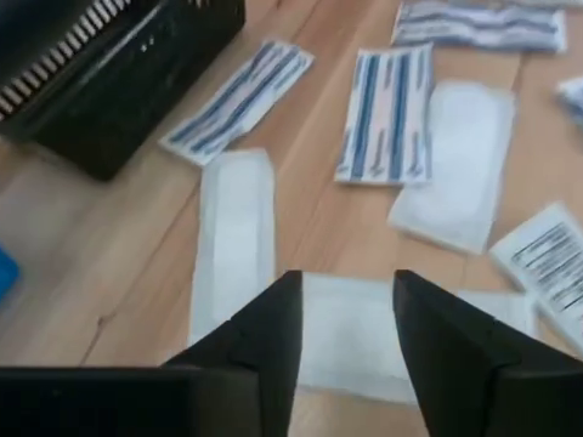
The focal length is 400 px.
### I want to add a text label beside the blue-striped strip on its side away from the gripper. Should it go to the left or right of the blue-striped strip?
Left

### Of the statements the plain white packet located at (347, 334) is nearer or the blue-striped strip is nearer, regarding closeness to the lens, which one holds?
The plain white packet is nearer

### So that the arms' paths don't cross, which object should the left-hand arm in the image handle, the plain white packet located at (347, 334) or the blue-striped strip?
The blue-striped strip

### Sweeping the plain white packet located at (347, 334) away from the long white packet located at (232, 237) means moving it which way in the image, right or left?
Right

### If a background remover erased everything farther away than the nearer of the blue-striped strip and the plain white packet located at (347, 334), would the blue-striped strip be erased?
Yes

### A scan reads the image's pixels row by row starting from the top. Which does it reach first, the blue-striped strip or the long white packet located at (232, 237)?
The blue-striped strip

